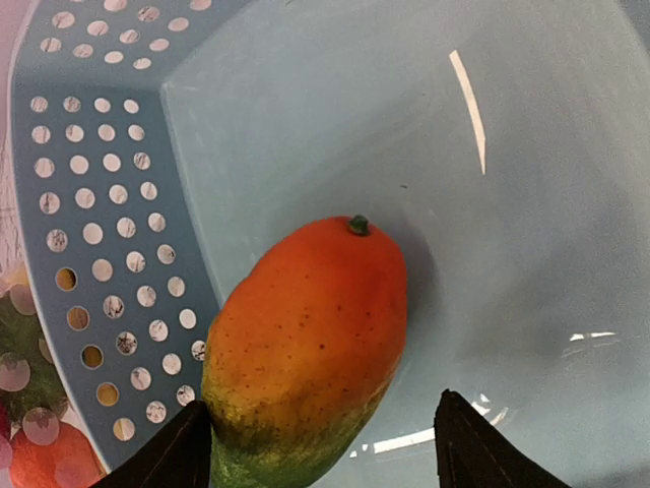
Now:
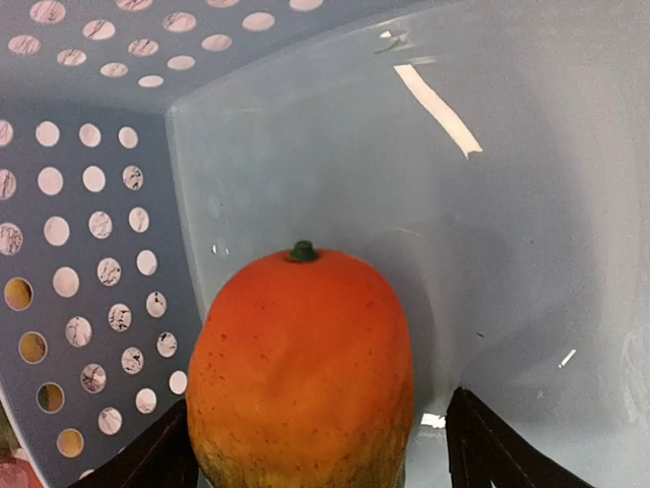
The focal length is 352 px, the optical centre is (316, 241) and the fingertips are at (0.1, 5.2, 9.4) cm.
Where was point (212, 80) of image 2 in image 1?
[186, 55]
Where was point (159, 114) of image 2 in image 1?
[155, 89]
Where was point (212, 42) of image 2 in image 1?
[175, 23]
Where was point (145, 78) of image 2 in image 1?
[137, 61]
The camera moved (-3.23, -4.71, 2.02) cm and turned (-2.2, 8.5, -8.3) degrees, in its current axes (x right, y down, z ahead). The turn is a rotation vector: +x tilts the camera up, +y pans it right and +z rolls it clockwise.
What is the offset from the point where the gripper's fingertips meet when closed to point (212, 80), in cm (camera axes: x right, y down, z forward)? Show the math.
Match in image 1: (186, 55)
Lens distortion: too large to triangulate
Depth ≈ 11.1 cm
Right of the camera ≈ -3.7 cm
Down from the camera ≈ -5.6 cm
Offset = (right, down, depth) - fingertips = (-3.7, -5.6, 11.1) - (0.1, 5.2, 9.4) = (-3.8, -10.8, 1.7) cm
Would closing now pinch that exact spot? no
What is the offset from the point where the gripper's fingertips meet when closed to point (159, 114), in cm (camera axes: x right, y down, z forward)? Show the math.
Match in image 1: (155, 89)
Lens distortion: too large to triangulate
Depth ≈ 11.9 cm
Right of the camera ≈ -6.0 cm
Down from the camera ≈ -4.8 cm
Offset = (right, down, depth) - fingertips = (-6.0, -4.8, 11.9) - (0.1, 5.2, 9.4) = (-6.1, -10.0, 2.5) cm
Would closing now pinch that exact spot? no
